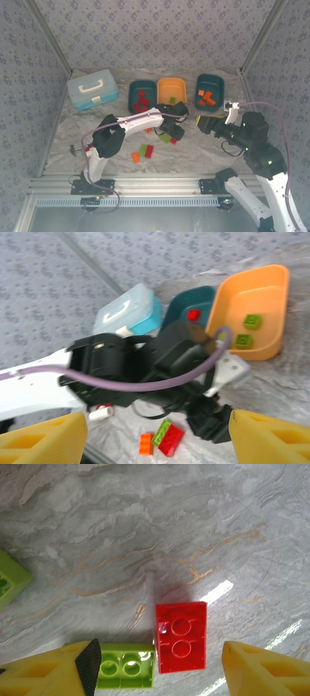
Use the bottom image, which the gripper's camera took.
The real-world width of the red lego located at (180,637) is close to 32 mm.
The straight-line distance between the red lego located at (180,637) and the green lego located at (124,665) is 45 mm.
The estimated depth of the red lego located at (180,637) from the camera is 122 mm.
